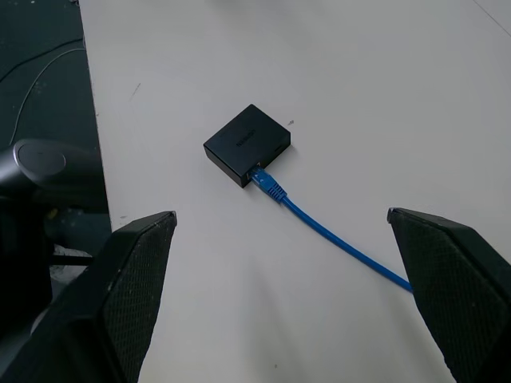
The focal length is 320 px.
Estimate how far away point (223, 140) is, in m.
0.243
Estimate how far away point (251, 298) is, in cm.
20.8
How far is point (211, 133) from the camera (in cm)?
26.9
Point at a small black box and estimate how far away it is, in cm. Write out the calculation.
Position in the image: (251, 141)
Edge pixels: (221, 167), (272, 120)
Size in pixels = √((272 - 221)² + (167 - 120)²) = 69 px
True size ≈ 5.5 cm
Depth = focal length × true size / size in pixels = 320 × 5.5 / 69 = 25.5 cm
